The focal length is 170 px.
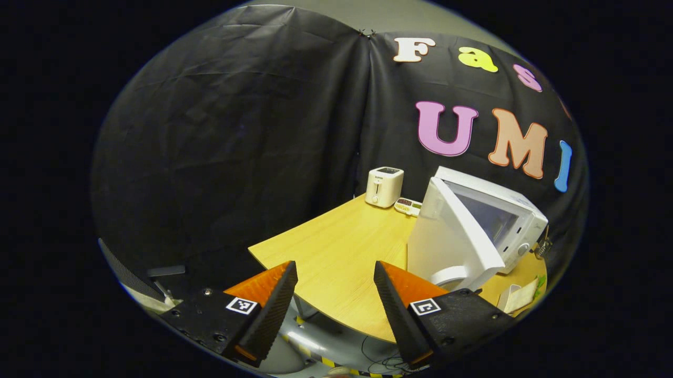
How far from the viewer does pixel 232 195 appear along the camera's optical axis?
521mm

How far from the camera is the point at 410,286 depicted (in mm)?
91

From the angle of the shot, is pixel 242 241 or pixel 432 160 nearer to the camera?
pixel 242 241

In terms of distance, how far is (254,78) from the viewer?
0.407m

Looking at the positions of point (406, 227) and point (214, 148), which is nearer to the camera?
point (214, 148)

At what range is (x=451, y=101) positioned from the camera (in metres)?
0.540

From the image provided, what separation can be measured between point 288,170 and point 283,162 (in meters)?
0.049

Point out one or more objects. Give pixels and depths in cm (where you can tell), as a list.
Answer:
- white toaster [385, 186]: 67.0 cm
- microwave [505, 221]
- curved handle [449, 275]: 13.8 cm
- small tray [408, 206]: 70.0 cm

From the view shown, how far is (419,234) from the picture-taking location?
14.64 inches

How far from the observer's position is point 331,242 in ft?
1.509

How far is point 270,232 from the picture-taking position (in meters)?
0.686

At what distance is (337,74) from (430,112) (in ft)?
1.660

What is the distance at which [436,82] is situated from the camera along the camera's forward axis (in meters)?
0.549

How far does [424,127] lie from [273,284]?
887 mm

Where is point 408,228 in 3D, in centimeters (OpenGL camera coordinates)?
(26.4, -14.8, -56.2)

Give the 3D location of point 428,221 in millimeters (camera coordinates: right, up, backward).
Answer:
(208, -72, -334)

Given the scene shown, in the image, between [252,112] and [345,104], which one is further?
[345,104]

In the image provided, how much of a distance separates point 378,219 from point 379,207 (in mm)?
116
